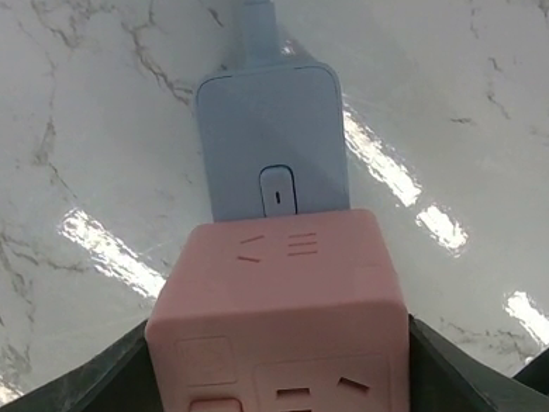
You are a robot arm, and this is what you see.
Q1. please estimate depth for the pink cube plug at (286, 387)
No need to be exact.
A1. about 12 centimeters

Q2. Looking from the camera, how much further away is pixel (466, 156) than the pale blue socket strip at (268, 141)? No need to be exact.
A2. about 3 centimeters

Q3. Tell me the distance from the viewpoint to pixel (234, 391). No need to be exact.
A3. about 12 centimeters

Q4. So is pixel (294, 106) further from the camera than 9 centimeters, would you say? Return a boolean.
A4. true

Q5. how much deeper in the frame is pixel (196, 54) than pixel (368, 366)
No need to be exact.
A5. about 6 centimeters

